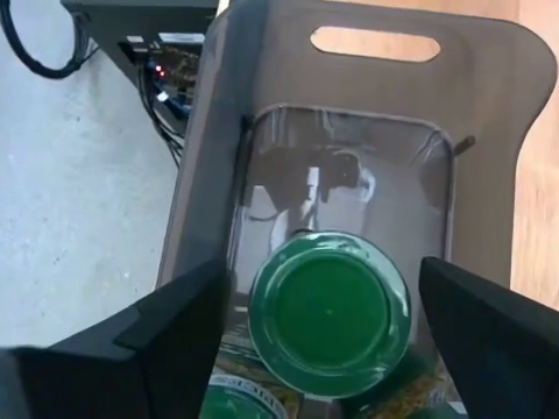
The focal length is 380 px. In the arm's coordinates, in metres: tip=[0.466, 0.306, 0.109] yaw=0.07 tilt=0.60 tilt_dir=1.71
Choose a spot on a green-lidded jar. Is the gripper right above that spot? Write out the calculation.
Green-lidded jar: at (328, 310)
Spot straight below the gripper: (324, 279)
Gap right in the picture ≈ 0.000 m
Gap up in the picture ≈ -0.009 m
Picture right, in the arm's axes = (cos(yaw), sin(yaw)) = (cos(0.07), sin(0.07)) = (0.998, 0.070)
Picture up, in the arm's axes = (-sin(yaw), cos(yaw)) = (-0.070, 0.998)
Move = gap right × picture right + gap up × picture up = 0.000 × (0.998, 0.070) + (-0.009) × (-0.070, 0.998) = (0.001, -0.009) m
New position = tip + move = (0.466, 0.306) + (0.001, -0.009) = (0.467, 0.297) m
Distance to move = √(0.001² + (-0.009)²) = 0.009 m
Lined up (within 0.02 m)? 0.009 < 0.02, so yes
